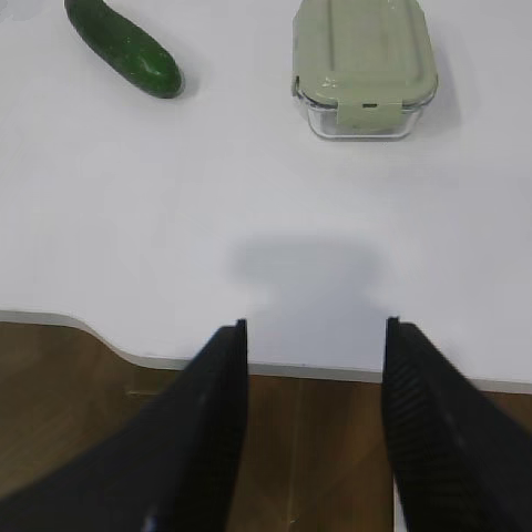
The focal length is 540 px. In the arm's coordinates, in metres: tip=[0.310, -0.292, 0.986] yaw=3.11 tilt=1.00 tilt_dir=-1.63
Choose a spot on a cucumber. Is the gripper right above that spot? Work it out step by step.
Cucumber: pixel (122, 47)
Where the gripper would land: (293, 497)
Offset right in the image ≈ -0.140 m
Offset up in the image ≈ 0.330 m
Image right, in the arm's axes = (cos(yaw), sin(yaw)) = (cos(3.11), sin(3.11)) = (-1.000, 0.032)
Image up, in the arm's axes = (-sin(yaw), cos(yaw)) = (-0.032, -1.000)
Move = offset right × image right + offset up × image up = -0.140 × (-1.000, 0.032) + 0.330 × (-0.032, -1.000) = (0.129, -0.334) m
Target = tip + move = (0.310, -0.292) + (0.129, -0.334) = (0.439, -0.626) m
Distance to move = √(0.129² + (-0.334)²) = 0.358 m
Lined up (within 0.02 m)? 0.358 ≥ 0.02, so no
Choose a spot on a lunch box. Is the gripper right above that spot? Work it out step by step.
Lunch box: pixel (362, 65)
Where the gripper would land: (293, 497)
Offset right in the image ≈ 0.047 m
Offset up in the image ≈ 0.283 m
Image right, in the arm's axes = (cos(yaw), sin(yaw)) = (cos(3.11), sin(3.11)) = (-1.000, 0.032)
Image up, in the arm's axes = (-sin(yaw), cos(yaw)) = (-0.032, -1.000)
Move = offset right × image right + offset up × image up = 0.047 × (-1.000, 0.032) + 0.283 × (-0.032, -1.000) = (-0.056, -0.281) m
Target = tip + move = (0.310, -0.292) + (-0.056, -0.281) = (0.254, -0.573) m
Distance to move = √((-0.056)² + (-0.281)²) = 0.287 m
Lined up (within 0.02 m)? 0.287 ≥ 0.02, so no
